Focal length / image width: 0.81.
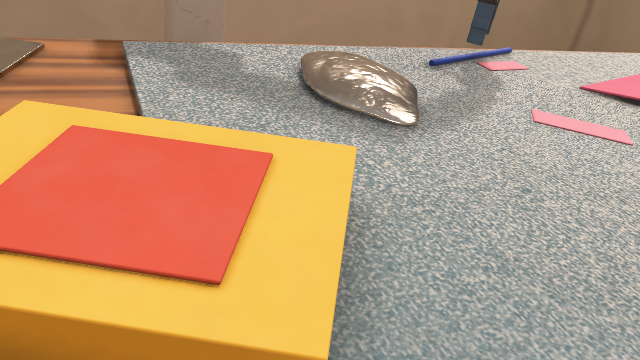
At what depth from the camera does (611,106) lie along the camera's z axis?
0.883m

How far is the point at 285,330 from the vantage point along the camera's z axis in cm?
29.0

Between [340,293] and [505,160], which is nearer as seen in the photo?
[340,293]

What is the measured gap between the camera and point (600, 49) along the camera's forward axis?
3.963 m

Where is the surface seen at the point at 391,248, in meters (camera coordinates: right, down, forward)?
(0.062, 0.060, 0.455)

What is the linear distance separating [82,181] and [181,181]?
0.071 metres

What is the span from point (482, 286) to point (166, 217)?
0.257 metres

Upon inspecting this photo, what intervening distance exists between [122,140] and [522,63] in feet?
2.759

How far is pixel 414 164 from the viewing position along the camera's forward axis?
23.44 inches

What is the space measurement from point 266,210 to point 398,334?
5.11 inches

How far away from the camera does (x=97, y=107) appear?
630 millimetres

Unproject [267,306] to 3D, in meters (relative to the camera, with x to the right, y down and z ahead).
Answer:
(-0.031, 0.074, 0.304)

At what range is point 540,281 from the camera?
1.466 ft

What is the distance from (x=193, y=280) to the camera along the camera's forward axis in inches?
12.34

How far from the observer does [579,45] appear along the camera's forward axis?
13.542 ft

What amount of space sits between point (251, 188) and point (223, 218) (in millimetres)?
42

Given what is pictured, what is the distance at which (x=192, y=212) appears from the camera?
36.6 cm

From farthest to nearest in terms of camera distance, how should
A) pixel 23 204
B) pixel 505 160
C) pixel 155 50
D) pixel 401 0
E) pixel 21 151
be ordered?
pixel 401 0 > pixel 155 50 > pixel 505 160 > pixel 21 151 > pixel 23 204

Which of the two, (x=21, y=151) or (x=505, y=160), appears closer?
(x=21, y=151)

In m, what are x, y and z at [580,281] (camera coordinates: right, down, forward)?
(0.228, 0.089, 0.455)

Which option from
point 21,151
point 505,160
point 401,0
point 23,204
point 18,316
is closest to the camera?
point 18,316

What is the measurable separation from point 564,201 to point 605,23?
400.7 centimetres

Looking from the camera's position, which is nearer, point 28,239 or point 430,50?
point 28,239
